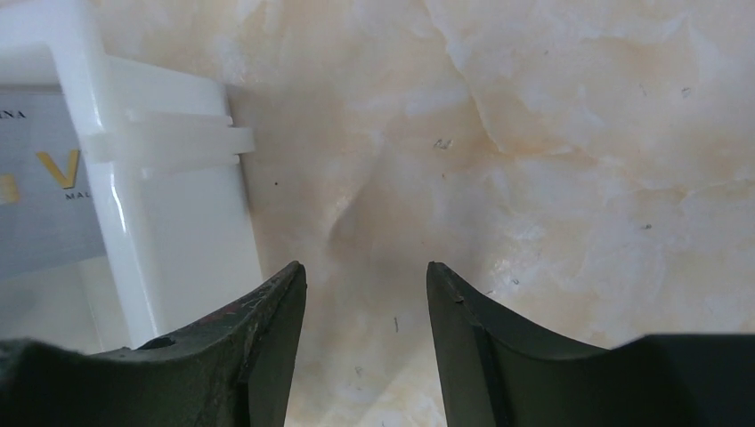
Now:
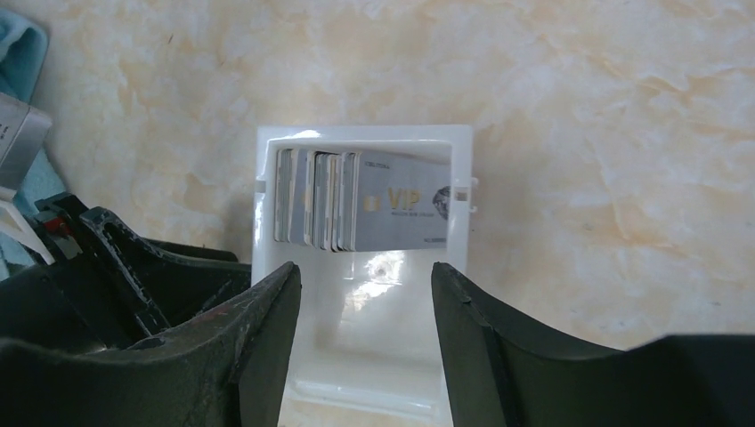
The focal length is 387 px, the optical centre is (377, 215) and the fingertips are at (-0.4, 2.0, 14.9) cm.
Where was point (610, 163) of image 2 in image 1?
[458, 30]
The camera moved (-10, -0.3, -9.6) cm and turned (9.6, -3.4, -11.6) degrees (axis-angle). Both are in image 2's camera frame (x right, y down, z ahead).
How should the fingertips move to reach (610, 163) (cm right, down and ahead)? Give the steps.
In image 1: (458, 30)
Lens distortion: small
With the camera's turn undone = (458, 30) rotated by (-9.6, 3.4, 11.6) degrees = (505, 123)
Parallax in x = 505 - 610 = -105 px
Pixels from centre = 505 - 377 = 128 px
Depth = (focal length · move right - pixels from centre · move ahead) / parallax = (387 · (-10) - 128 · (-9.6)) / (-105) = (-3870 - (-1228.8)) / (-105) = -2641.2 / (-105) = 25.2 cm
Right of the camera ≈ 15.4 cm
Down from the camera ≈ -3.5 cm
Offset = (right, down, depth) - fingertips = (15.4, -3.5, 25.2) - (-0.4, 2.0, 14.9) = (15.8, -5.5, 10.3) cm
Between the fingers? no
